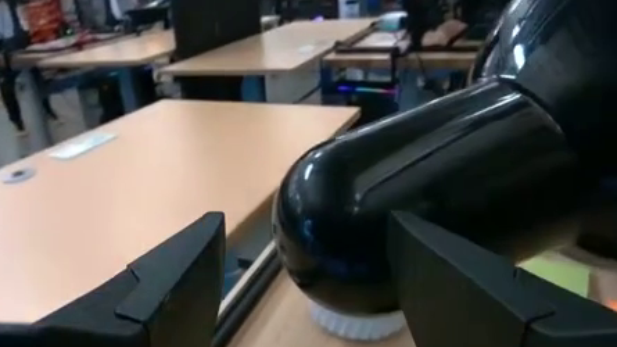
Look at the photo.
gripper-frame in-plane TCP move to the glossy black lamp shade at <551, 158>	6.1 cm right; 1.5 cm up.
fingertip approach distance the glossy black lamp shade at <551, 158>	1.0 cm.
